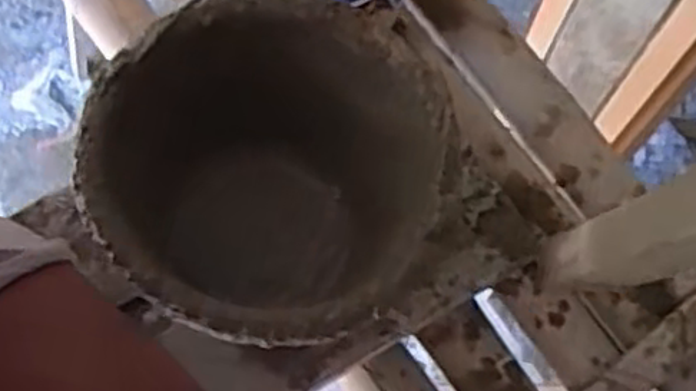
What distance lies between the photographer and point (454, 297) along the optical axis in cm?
76.9

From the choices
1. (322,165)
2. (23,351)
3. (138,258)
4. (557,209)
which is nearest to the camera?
(23,351)

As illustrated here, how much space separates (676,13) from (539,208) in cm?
35.3

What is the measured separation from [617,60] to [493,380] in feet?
1.83

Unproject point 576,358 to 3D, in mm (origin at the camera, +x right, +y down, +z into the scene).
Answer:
(201, 144, 819)

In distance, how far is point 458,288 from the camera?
77.1cm

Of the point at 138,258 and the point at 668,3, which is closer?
the point at 138,258

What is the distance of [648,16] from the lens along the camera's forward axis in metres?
1.11

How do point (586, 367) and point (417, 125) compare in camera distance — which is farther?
point (586, 367)

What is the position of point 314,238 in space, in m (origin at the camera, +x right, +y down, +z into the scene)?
(-0.029, 0.036, 0.772)

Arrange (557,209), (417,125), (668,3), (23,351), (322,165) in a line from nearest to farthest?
(23,351), (417,125), (322,165), (557,209), (668,3)

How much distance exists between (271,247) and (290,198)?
0.04 m

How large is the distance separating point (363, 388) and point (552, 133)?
1.003ft

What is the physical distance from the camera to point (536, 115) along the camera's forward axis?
0.90 m

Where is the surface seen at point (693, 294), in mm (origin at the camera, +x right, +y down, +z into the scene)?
(303, 87, 821)

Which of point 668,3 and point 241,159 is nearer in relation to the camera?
point 241,159

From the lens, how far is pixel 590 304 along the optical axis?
33.60 inches

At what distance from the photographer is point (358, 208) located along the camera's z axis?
76.3 centimetres

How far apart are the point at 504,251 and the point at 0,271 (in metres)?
0.49

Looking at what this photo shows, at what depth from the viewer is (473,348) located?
0.81 m

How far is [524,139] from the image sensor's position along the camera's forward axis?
0.89 meters

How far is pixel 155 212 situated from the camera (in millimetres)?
778

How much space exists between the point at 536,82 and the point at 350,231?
0.917ft
